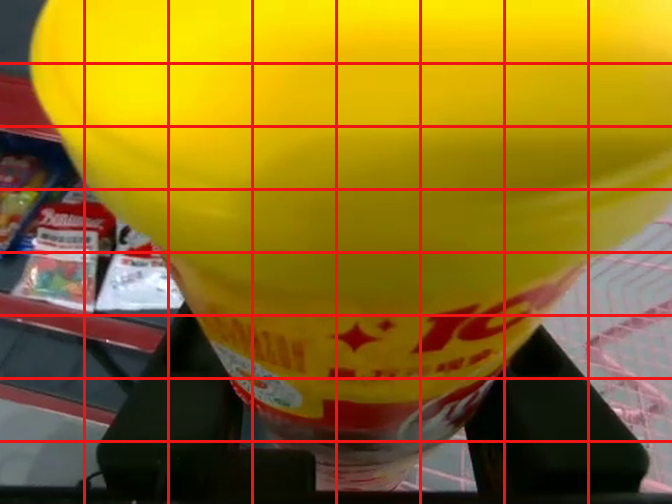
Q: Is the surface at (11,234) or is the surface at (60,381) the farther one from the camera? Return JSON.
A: {"answer": "surface at (60,381)"}
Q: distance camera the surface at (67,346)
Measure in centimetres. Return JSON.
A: {"answer_cm": 100.4}
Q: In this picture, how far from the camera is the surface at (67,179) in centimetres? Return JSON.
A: {"answer_cm": 75.7}
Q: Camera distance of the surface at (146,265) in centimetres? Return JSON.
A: {"answer_cm": 66.5}
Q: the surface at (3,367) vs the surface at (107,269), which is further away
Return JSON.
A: {"answer": "surface at (3,367)"}
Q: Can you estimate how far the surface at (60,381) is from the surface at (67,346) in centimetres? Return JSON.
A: {"answer_cm": 7.9}
